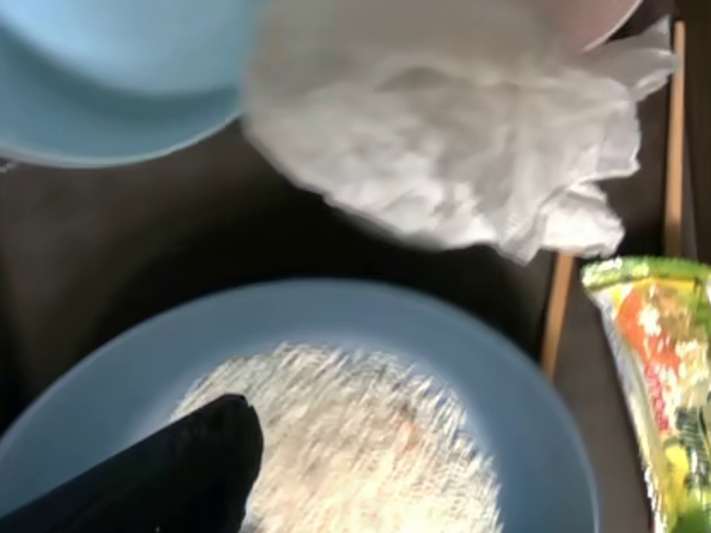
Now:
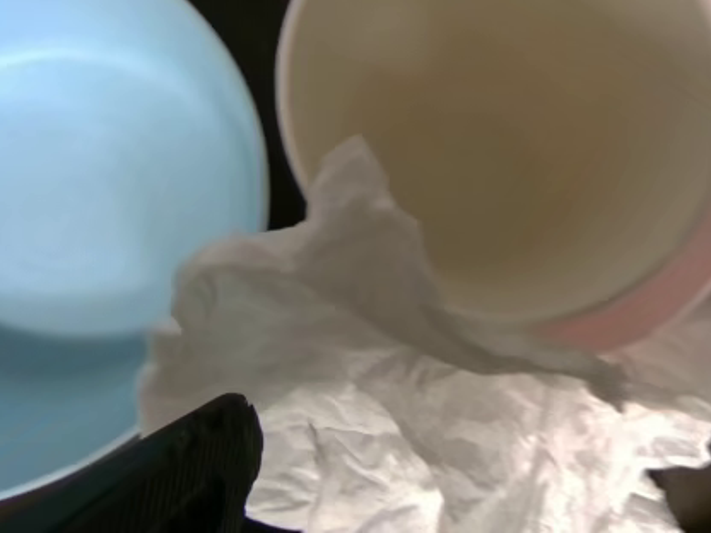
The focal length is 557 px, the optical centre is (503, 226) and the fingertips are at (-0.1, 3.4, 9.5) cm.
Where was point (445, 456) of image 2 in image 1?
[444, 130]
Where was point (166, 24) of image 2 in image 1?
out of view
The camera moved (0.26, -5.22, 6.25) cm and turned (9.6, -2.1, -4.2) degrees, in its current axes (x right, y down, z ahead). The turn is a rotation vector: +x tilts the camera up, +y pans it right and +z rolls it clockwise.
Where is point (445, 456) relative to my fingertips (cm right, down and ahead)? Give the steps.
Match in image 1: (444, 130)
Lens distortion: small
Corrected for the turn = (444, 130) rotated by (-9.6, 2.1, 4.2) degrees = (469, 221)
Disparity in y = 221 - 456 = -235 px
Pixels from centre = 221 - 226 = -5 px
Depth = (focal length * move down - pixels from centre * move ahead) / disparity = (557 * (-5.22) - (-5) * 6.25) / (-235) = (-2907.54 - (-31.25)) / (-235) = -2876.29 / (-235) = 12.2 cm
Right of the camera = (x - centre x) * depth / focal length = (445 - 503) * 12.2 / 557 = -1.3 cm
Down from the camera = (y - centre y) * depth / focal length = (456 - 226) * 12.2 / 557 = 5.0 cm
Offset = (right, down, depth) - fingertips = (-1.3, 5.0, 12.2) - (-0.1, 3.4, 9.5) = (-1.2, 1.6, 2.7) cm
Is that point where the fingertips would close? no
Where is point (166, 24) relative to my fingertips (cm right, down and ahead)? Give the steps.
Match in image 1: out of view, so can't triangulate
Depth by eye: about 13.5 cm
Right of the camera: about -8.3 cm
Down from the camera: about -5.0 cm
Offset = (right, down, depth) - fingertips = (-8.3, -5.0, 13.5) - (-0.1, 3.4, 9.5) = (-8.2, -8.4, 4.0) cm
Is that point where the fingertips would close? no
